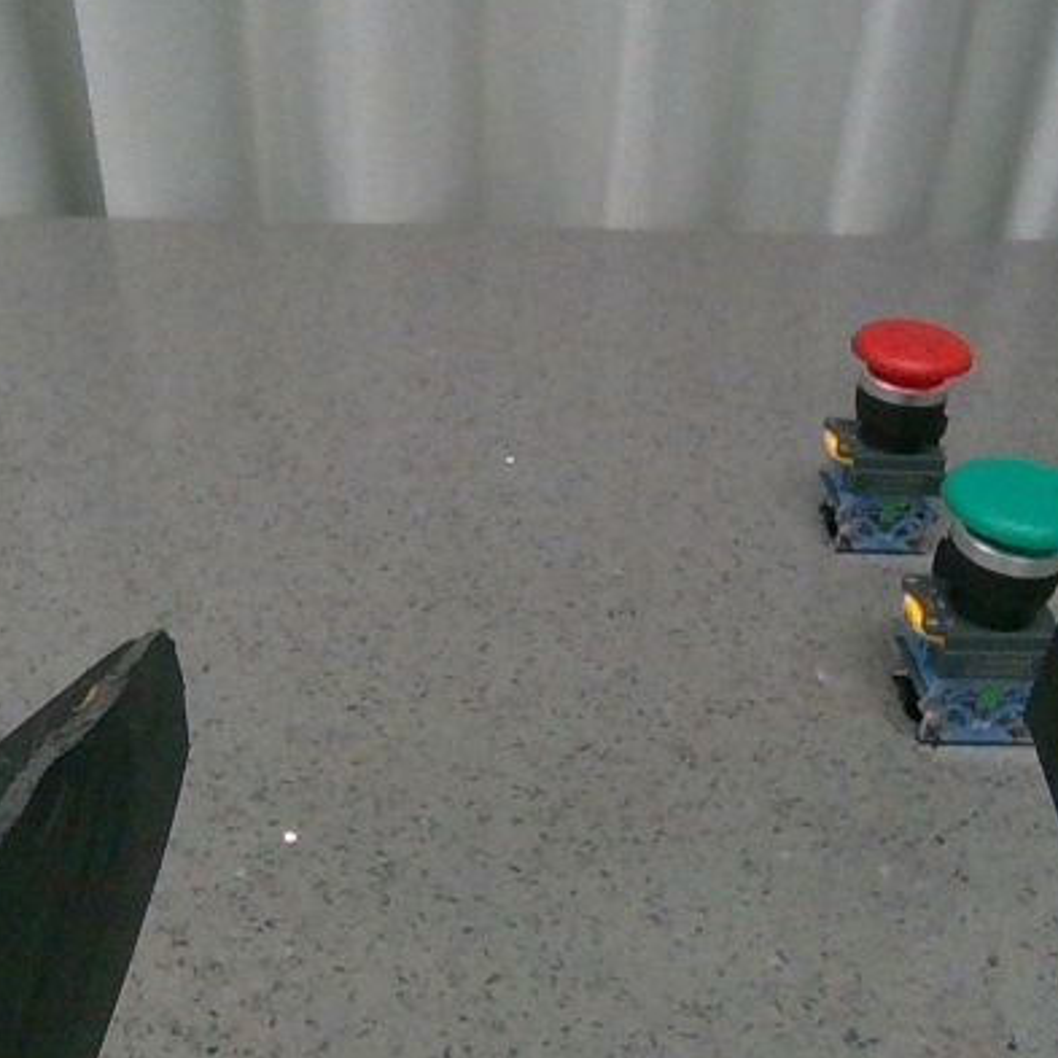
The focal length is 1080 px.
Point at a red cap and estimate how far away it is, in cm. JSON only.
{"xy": [905, 351], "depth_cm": 34.5}
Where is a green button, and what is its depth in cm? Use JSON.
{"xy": [1024, 504], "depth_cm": 26.5}
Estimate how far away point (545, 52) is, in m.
0.64
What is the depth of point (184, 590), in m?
0.35
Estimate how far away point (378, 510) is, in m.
0.40
